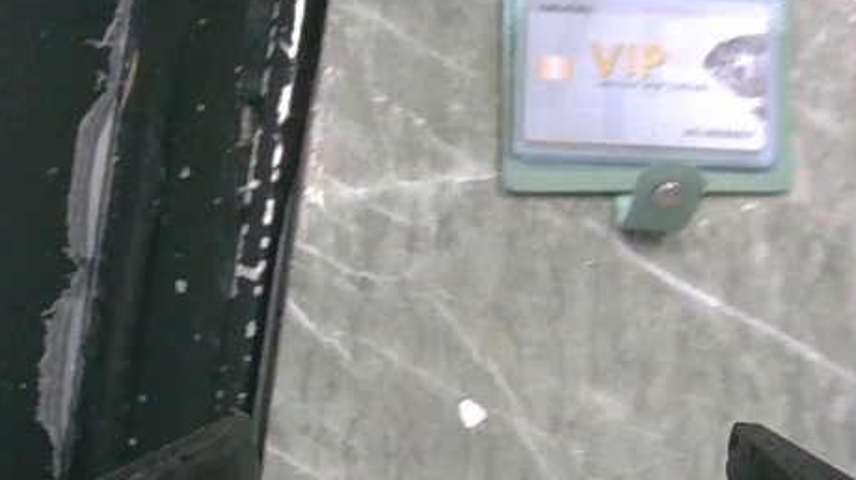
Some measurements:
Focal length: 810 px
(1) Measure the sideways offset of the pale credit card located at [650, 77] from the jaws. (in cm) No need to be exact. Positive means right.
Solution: 5
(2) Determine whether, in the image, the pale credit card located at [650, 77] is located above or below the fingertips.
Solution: above
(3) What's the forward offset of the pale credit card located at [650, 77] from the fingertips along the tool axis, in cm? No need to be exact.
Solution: 17
